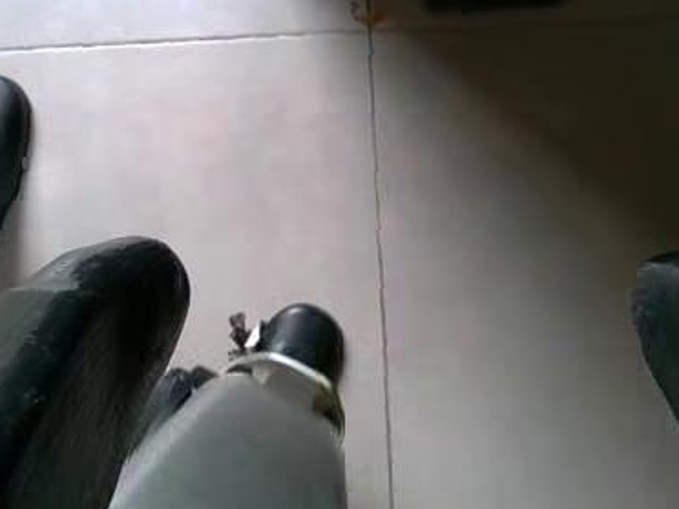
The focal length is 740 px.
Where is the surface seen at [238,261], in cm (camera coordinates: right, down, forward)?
(-8.7, 0.6, 64.0)

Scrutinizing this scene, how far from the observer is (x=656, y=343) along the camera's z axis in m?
0.097

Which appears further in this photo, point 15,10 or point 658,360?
point 15,10

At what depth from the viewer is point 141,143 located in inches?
25.03

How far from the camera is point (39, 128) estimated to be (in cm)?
64.0

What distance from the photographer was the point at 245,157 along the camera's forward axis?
0.632 meters

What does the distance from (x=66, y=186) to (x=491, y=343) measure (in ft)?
1.288

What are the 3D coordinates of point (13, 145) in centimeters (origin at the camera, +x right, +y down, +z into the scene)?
(-27.7, -9.3, 62.2)

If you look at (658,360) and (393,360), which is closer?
(658,360)

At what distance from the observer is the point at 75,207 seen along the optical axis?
2.111 feet

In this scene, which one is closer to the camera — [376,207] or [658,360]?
[658,360]

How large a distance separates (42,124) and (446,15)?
0.363m

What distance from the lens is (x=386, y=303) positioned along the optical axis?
2.089 ft

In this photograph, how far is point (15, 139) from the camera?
624mm

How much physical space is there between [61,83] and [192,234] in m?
0.176

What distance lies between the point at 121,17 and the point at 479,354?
425 millimetres

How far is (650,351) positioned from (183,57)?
0.586m

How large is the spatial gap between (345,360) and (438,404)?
8.8cm

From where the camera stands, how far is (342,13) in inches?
24.30

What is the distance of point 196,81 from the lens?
0.629m

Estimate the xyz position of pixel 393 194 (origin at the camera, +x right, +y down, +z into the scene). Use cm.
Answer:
(4.6, -5.1, 62.8)
